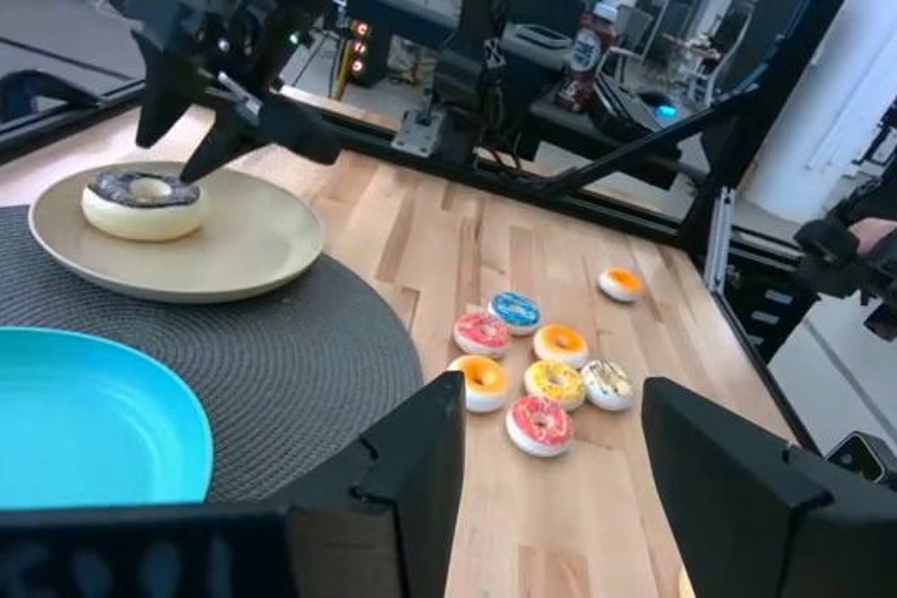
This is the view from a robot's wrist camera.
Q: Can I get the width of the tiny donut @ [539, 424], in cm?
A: 4.6 cm
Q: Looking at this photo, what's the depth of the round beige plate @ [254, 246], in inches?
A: 17.5 in
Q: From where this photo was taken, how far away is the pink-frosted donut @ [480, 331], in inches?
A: 17.1 in
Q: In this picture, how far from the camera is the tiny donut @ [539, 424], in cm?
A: 36.7 cm
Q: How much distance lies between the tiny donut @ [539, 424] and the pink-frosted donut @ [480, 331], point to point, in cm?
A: 9.9 cm
